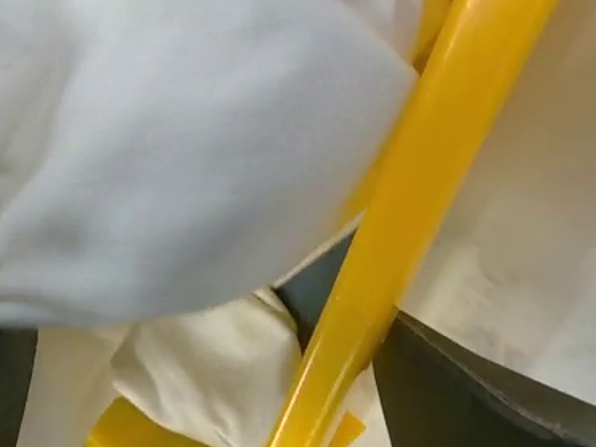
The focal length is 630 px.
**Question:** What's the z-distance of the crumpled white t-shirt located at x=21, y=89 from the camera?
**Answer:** 10.7 cm.

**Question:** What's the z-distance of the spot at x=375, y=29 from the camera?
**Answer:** 10.3 cm.

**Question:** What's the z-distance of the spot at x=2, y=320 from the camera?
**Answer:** 11.6 cm.

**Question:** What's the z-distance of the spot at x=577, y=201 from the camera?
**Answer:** 15.1 cm.

